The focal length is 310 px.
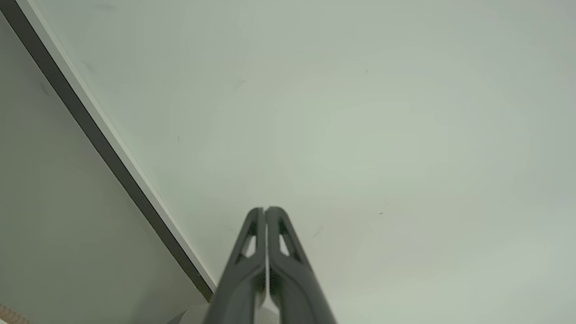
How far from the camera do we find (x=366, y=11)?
558mm

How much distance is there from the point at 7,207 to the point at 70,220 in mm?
122

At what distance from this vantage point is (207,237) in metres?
0.820

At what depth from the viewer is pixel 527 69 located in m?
0.605

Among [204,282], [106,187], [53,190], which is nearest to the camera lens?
[53,190]

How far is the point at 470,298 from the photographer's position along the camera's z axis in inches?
36.48

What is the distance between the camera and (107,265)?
0.617 meters

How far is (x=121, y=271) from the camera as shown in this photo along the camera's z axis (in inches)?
25.60

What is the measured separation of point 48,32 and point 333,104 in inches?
22.58

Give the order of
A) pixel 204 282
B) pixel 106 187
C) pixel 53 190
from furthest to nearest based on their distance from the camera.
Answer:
pixel 204 282
pixel 106 187
pixel 53 190

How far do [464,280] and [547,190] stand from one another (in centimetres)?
32.9

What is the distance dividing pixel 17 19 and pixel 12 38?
0.125 feet

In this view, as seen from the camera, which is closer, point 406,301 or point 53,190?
point 53,190

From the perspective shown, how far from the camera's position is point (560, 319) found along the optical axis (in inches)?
38.17

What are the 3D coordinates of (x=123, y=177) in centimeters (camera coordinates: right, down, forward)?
(-40.9, 3.8, 72.0)

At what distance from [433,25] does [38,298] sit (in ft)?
2.724

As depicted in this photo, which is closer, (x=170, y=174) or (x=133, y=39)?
(x=133, y=39)

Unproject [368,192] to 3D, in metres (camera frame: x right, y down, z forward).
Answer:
(0.190, 0.073, 0.741)

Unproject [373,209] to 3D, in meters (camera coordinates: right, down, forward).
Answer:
(0.209, 0.117, 0.765)

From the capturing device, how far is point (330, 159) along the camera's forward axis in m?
0.698

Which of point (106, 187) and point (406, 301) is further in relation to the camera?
point (406, 301)

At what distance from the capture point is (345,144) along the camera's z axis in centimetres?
68.0

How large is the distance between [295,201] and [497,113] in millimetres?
455
